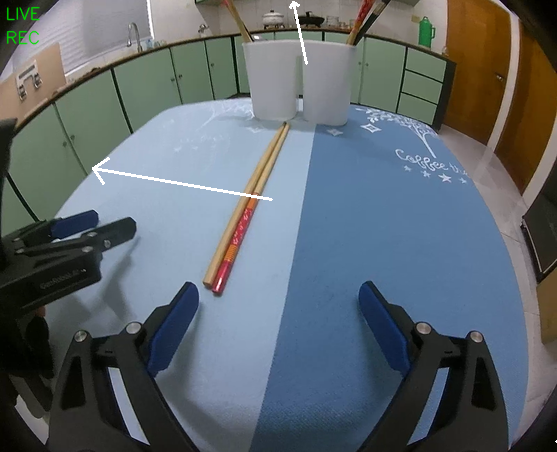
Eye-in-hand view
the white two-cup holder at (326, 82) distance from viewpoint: 8.8 in.
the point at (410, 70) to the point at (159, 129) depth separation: 33.9 in.
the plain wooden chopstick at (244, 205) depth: 6.6 in.
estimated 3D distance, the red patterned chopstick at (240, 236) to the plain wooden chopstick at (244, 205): 1.2 in.
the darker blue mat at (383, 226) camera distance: 6.0 in.
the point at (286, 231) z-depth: 6.1 in.
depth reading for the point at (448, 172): 8.0 in.
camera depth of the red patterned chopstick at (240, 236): 5.8 in.
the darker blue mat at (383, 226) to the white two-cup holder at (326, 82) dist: 7.9 in.
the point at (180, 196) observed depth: 7.3 in.
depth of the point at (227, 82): 70.3 in.
